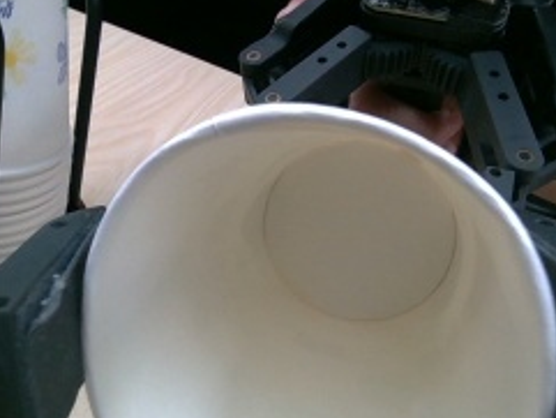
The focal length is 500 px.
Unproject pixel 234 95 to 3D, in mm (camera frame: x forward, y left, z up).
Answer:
(493, 44, 112)

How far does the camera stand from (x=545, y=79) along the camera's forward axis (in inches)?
6.22

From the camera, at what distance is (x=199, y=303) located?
0.302 feet

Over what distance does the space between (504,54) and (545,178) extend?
0.174 ft

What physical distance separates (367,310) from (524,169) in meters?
0.06

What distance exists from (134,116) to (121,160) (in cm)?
7.1

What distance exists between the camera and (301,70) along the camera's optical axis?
6.46 inches

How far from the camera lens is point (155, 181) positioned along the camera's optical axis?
0.07 metres

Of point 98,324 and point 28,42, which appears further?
point 28,42

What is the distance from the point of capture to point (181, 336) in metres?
0.09

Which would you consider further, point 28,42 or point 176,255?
point 28,42

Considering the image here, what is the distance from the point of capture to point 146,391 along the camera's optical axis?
0.08m

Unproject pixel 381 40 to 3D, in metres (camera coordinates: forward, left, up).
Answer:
(0.179, -0.036, 0.060)

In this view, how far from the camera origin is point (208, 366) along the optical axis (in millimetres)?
90

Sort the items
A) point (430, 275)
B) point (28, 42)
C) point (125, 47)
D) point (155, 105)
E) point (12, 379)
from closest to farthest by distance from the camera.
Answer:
1. point (12, 379)
2. point (430, 275)
3. point (28, 42)
4. point (155, 105)
5. point (125, 47)

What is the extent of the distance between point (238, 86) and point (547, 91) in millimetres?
392

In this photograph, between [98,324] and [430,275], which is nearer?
[98,324]

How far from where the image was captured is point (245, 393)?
91mm

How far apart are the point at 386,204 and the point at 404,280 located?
0.058 ft

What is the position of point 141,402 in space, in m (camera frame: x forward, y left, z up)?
(0.079, 0.022, -0.031)

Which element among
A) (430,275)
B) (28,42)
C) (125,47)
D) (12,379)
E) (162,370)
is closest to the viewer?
(12,379)

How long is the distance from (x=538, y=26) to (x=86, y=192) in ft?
0.78

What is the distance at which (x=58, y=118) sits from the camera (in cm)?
19.5
